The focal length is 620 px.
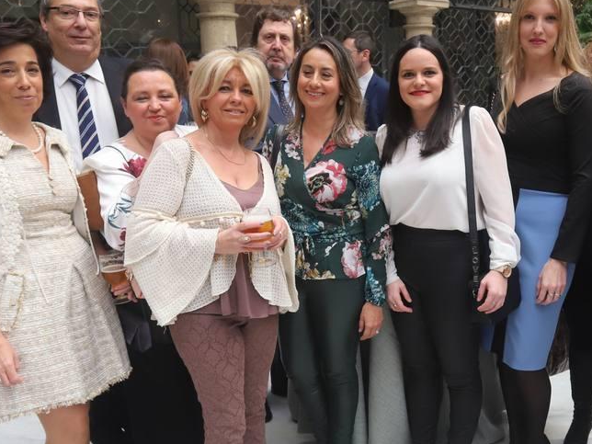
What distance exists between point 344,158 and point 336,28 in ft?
17.8

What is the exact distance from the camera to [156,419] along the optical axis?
2.73 metres

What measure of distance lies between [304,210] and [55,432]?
1.16 m

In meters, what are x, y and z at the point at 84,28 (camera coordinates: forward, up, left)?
(2.82, 0.82, 0.87)

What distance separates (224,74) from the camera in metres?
2.16

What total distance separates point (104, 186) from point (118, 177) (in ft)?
0.20

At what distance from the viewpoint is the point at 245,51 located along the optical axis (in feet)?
7.45

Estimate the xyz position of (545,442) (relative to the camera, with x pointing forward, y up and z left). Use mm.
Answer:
(2628, -1000, -1128)

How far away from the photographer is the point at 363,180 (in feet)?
7.82

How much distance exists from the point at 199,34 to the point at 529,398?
534 centimetres

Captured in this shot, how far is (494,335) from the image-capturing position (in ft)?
8.31

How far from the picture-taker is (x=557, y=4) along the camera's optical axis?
227 cm

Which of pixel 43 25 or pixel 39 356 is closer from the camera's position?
pixel 39 356

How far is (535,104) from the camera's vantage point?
7.55 ft

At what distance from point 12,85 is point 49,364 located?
2.94 feet

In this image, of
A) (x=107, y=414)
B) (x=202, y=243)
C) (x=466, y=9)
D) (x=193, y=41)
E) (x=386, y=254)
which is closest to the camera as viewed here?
(x=202, y=243)

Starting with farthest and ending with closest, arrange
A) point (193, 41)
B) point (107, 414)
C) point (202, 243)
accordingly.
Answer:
point (193, 41) > point (107, 414) > point (202, 243)

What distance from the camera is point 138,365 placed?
269 centimetres

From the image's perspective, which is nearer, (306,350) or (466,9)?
(306,350)

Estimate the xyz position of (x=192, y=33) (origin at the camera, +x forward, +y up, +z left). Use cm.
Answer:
(673, 194, 102)

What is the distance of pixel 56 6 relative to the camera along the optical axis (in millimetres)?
2800

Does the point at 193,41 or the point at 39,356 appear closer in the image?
the point at 39,356

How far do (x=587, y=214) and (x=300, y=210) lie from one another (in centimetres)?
113
